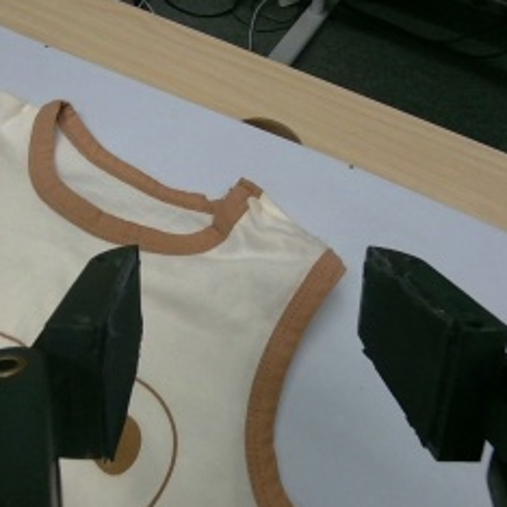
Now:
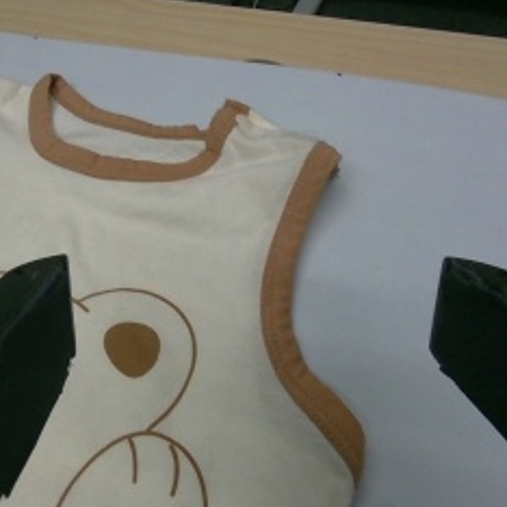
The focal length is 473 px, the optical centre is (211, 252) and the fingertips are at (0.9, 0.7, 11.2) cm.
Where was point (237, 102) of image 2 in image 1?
[251, 183]
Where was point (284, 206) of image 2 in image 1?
[284, 312]
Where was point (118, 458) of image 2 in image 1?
out of view
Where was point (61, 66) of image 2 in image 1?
[69, 87]
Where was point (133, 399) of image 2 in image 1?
[107, 499]
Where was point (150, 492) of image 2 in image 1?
out of view
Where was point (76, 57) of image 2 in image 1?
[86, 80]
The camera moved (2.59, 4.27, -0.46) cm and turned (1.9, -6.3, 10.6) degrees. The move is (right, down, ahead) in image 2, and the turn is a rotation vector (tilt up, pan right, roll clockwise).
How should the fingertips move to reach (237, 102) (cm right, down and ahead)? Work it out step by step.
Same point in image 1: (251, 183)
Lens distortion: small
Without the rotation = (251, 183) rotated by (-1.9, 6.3, -10.6) degrees = (291, 187)
Disparity in y = 187 - 102 = 85 px
Pixels from centre = 187 - 252 = -65 px
Depth = (focal length * move down - pixels from centre * move ahead) / disparity = (473 * 4.27 - (-65) * (-0.46)) / 85 = (2019.71 - 29.9) / 85 = 1989.81 / 85 = 23.4 cm
Right of the camera = (x - centre x) * depth / focal length = (237 - 211) * 23.4 / 473 = 1.3 cm
Down from the camera = (y - centre y) * depth / focal length = (102 - 252) * 23.4 / 473 = -7.4 cm
Offset = (right, down, depth) - fingertips = (1.3, -7.4, 23.4) - (0.9, 0.7, 11.2) = (0.4, -8.1, 12.2) cm
Between the fingers? no
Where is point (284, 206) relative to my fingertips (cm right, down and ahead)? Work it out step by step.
Same point in image 1: (284, 312)
Lens distortion: small
Without the rotation = (284, 312) rotated by (-1.9, 6.3, -10.6) degrees = (350, 310)
Disparity in y = 310 - 206 = 104 px
Pixels from centre = 310 - 252 = 58 px
Depth = (focal length * move down - pixels from centre * move ahead) / disparity = (473 * 4.27 - 58 * (-0.46)) / 104 = (2019.71 - (-26.68)) / 104 = 2046.39 / 104 = 19.7 cm
Right of the camera = (x - centre x) * depth / focal length = (284 - 211) * 19.7 / 473 = 3.0 cm
Down from the camera = (y - centre y) * depth / focal length = (206 - 252) * 19.7 / 473 = -1.9 cm
Offset = (right, down, depth) - fingertips = (3.0, -1.9, 19.7) - (0.9, 0.7, 11.2) = (2.1, -2.6, 8.5) cm
Between the fingers? no
